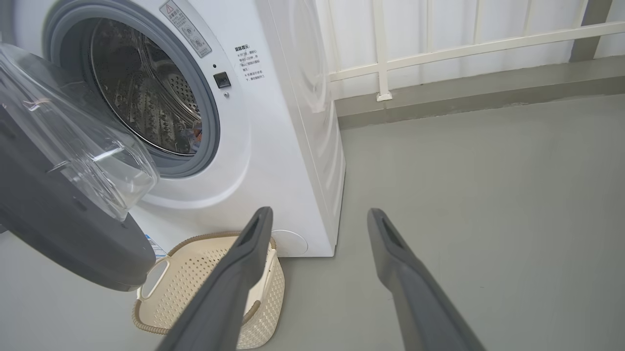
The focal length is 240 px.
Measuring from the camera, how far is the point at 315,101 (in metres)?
0.512

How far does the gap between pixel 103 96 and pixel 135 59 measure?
0.521 ft

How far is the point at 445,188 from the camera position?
2.177 feet

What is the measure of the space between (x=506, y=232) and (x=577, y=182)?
0.847 feet

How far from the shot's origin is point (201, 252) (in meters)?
0.581

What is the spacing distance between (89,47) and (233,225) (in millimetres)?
442

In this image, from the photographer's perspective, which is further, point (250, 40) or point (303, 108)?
point (303, 108)

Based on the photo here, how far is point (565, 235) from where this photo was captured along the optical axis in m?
0.458

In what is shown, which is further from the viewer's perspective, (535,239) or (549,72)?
(549,72)

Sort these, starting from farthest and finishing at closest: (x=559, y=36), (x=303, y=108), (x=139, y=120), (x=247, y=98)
1. (x=559, y=36)
2. (x=139, y=120)
3. (x=303, y=108)
4. (x=247, y=98)

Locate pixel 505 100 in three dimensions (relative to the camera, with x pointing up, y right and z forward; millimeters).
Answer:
(299, 775, 934)

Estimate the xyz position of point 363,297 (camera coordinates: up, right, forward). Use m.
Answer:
(-0.246, 0.100, 0.473)

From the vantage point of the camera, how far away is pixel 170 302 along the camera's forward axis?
520 millimetres

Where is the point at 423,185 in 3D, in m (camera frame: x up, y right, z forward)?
(-0.033, 0.325, 0.697)

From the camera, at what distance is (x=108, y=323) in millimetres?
586

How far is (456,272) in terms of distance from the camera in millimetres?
463

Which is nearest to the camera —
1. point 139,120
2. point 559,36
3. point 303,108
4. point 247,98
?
point 247,98

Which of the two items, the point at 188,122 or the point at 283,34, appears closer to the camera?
the point at 283,34

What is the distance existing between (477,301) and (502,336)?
6.1 centimetres

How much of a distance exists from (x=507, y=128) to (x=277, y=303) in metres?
0.930

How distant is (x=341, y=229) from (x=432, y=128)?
607 millimetres

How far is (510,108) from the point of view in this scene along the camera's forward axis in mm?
926

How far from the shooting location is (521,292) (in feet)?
1.312
